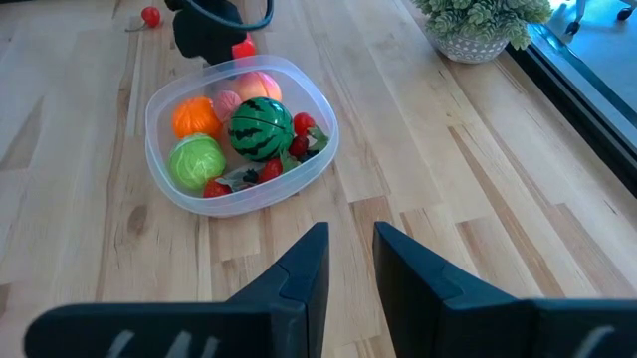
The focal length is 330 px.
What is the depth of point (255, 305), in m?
0.036
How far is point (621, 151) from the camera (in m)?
0.330
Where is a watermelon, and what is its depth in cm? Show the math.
Pixel: (260, 130)
Endpoints: (229, 129), (293, 129)
Apparent size = 293 - 229 = 64 px
True size ≈ 5.6 cm
Depth = focal length × true size / apparent size = 330 × 5.6 / 64 = 28.9 cm
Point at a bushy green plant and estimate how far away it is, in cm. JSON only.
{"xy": [485, 20], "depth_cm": 34.5}
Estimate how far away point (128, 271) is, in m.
0.274
